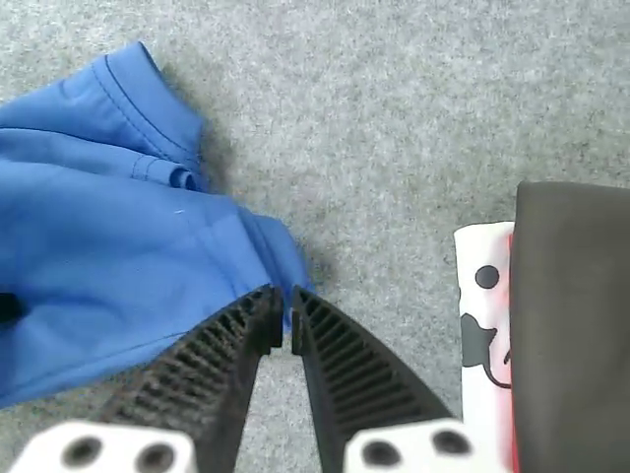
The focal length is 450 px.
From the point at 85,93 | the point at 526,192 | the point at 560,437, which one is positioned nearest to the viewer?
the point at 560,437

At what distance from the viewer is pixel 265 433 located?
8.38 inches

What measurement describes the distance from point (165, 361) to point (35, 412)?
0.183 metres

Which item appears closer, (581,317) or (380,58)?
(581,317)

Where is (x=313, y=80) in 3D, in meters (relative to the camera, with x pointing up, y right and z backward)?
(0.071, 0.002, -0.212)

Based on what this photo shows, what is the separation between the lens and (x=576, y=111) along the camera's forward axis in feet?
0.647

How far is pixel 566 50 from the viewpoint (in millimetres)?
198

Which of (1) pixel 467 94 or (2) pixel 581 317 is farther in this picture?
(1) pixel 467 94

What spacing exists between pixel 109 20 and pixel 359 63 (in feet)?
0.417

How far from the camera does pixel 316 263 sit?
211 mm

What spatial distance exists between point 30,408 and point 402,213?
0.211m

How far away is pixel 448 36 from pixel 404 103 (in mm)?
36

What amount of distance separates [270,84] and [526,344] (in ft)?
0.512

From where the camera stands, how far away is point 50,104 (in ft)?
0.663

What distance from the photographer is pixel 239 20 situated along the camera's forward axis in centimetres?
21.7

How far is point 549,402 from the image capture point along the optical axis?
0.151 meters

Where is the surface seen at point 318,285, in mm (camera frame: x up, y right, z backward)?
(-25, 4, -210)

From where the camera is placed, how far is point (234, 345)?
0.341 ft

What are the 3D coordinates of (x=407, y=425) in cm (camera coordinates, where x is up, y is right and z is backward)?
(-3.4, 1.7, -8.0)

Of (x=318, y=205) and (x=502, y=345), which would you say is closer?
(x=502, y=345)

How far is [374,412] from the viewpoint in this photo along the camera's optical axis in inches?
3.36

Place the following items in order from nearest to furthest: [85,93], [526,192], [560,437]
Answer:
[560,437] < [526,192] < [85,93]

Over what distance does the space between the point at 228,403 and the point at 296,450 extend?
0.138 m
